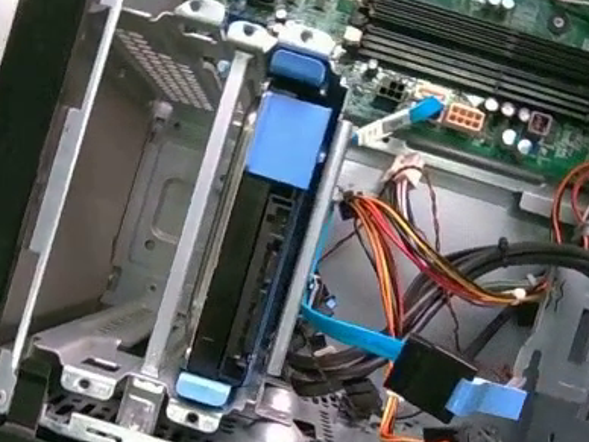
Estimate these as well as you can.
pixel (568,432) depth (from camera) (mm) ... 293
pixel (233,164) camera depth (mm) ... 200
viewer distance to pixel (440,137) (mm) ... 337
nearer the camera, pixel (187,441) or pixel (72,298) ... pixel (187,441)
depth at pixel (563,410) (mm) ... 302
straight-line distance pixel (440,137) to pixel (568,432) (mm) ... 166
